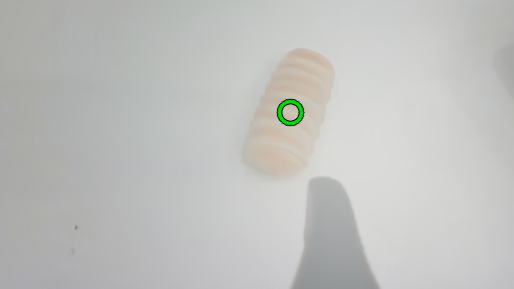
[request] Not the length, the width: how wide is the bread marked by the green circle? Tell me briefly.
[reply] Best guess: 0.063 m.
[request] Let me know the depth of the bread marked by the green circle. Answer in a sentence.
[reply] It's 0.519 m away.
